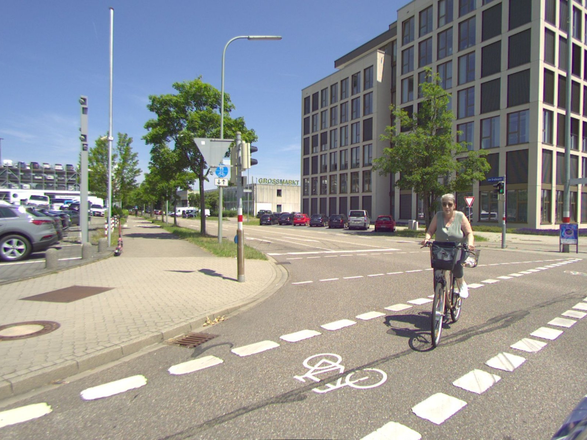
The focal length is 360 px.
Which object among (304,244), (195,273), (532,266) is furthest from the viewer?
(304,244)

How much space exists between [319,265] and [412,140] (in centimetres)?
1922

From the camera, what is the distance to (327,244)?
1818 cm

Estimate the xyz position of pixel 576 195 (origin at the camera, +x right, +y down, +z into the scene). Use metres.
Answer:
(28.59, -2.40, 35.93)

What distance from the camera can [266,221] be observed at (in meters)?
47.3

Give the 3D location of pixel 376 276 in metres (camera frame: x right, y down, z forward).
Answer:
(2.04, 1.33, 8.91)

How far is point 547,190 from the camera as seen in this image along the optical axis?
32.6 m

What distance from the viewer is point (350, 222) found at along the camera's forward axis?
1378 inches

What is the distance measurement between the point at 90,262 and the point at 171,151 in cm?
917

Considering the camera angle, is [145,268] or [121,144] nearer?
[145,268]

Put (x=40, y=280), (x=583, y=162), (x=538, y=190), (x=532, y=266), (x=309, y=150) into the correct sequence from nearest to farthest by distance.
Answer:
(x=40, y=280) → (x=532, y=266) → (x=538, y=190) → (x=583, y=162) → (x=309, y=150)

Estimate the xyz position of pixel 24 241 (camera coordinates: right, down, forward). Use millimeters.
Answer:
(-7589, 586, 10495)

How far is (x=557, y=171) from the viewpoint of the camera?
3289 cm

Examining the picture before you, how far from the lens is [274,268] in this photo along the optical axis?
10281mm

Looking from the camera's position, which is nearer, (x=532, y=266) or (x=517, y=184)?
(x=532, y=266)

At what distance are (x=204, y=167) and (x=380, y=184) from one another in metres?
34.8

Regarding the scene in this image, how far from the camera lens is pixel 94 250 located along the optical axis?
12.7 m

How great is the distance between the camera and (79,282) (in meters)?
7.44

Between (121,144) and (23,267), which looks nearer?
(23,267)

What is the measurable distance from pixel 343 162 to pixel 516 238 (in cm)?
3409

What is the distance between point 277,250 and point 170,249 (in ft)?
13.2

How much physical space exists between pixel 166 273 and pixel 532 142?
3449cm

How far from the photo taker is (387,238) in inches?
964
